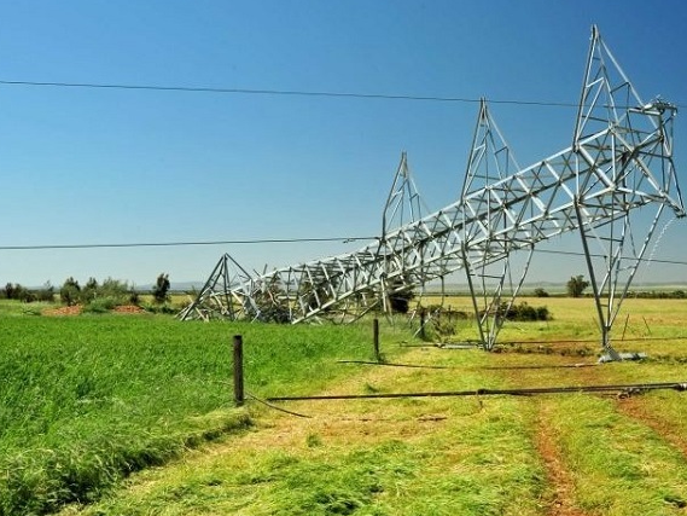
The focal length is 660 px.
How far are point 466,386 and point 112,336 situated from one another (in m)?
15.5

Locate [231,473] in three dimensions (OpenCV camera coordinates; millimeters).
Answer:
(-1298, 2514, 7986)

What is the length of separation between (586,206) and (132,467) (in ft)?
53.2

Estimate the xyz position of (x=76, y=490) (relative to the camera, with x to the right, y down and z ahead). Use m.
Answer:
(-2.76, 2.42, 7.26)

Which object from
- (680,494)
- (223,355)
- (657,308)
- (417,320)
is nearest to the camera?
(680,494)

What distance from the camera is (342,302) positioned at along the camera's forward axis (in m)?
35.8

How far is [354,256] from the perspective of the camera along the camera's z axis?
33261mm

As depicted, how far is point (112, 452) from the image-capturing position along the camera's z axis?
8.11 meters

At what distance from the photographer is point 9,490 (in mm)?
6558

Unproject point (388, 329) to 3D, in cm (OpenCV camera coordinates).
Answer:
(220, 346, 3228)

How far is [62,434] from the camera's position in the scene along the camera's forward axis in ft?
27.8

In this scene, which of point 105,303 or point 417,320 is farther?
point 105,303

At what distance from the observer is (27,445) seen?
8128 mm

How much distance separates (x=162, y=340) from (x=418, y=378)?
1127 centimetres

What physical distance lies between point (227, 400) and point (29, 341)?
13.3m

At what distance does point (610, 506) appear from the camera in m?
6.47

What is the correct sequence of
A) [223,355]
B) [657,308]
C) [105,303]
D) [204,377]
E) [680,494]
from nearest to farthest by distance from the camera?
[680,494] < [204,377] < [223,355] < [105,303] < [657,308]

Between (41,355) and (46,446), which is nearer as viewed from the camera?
(46,446)

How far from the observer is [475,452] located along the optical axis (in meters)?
8.69

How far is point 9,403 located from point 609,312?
16412 millimetres

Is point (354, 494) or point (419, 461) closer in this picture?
point (354, 494)

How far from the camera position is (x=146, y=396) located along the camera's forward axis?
11.8 meters

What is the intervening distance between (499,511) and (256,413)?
647 centimetres
